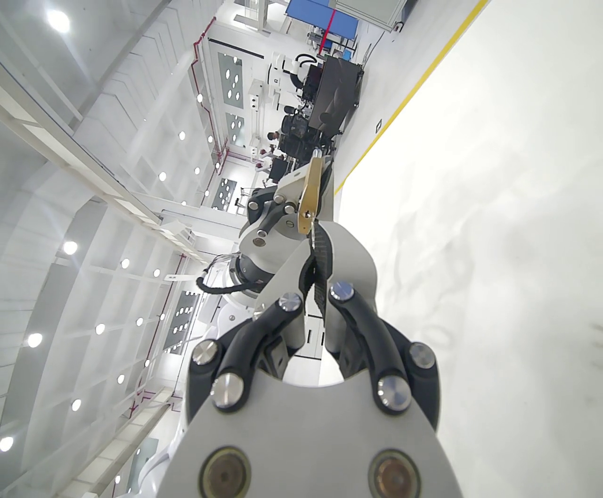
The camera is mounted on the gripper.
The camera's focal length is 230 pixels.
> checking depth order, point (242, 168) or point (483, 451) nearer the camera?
point (483, 451)
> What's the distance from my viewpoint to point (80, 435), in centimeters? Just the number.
412.9
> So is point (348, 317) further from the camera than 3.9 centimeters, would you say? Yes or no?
yes
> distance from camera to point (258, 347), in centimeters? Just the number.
7.9
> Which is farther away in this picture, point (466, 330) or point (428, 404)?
point (466, 330)
